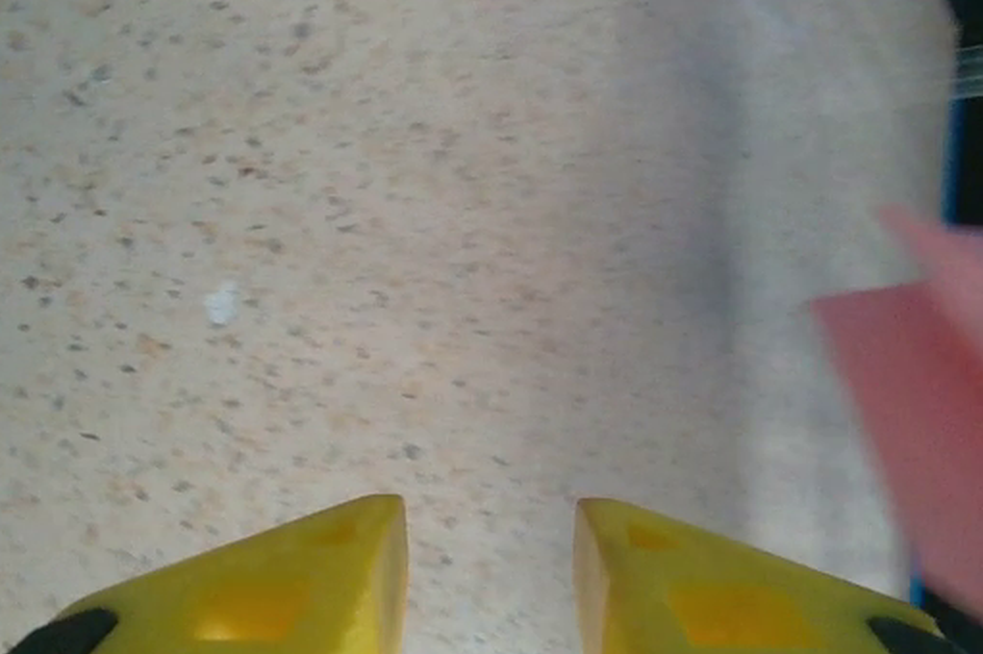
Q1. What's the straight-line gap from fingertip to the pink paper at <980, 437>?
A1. Roughly 8.9 inches

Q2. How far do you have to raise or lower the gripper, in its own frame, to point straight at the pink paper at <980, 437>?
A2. Down by 3.6 inches

